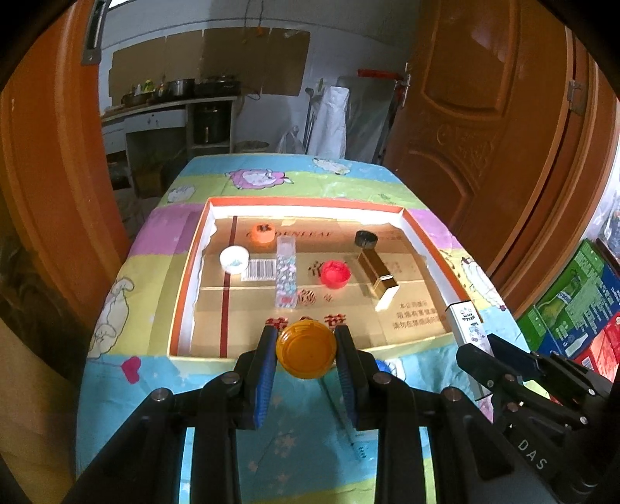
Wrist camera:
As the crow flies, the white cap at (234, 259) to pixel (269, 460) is 19.1 cm.
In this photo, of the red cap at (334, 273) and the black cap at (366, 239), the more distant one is the black cap.
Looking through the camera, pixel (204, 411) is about 5.8 cm away.
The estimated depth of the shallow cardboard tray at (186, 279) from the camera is 20.0 cm.
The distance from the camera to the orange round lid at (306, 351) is 11.5 cm.
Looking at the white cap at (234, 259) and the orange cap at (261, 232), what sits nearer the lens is the white cap.
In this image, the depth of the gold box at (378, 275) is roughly 24.8 cm.
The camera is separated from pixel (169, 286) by 22.1 cm.
